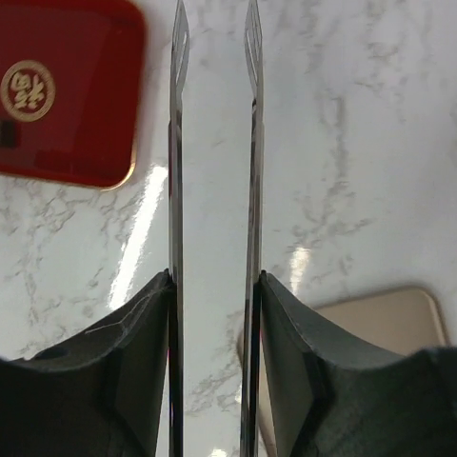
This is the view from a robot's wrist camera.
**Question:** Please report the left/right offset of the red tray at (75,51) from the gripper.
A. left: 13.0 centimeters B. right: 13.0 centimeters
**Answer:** A

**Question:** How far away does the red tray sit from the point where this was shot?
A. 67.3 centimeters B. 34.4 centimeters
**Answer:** B

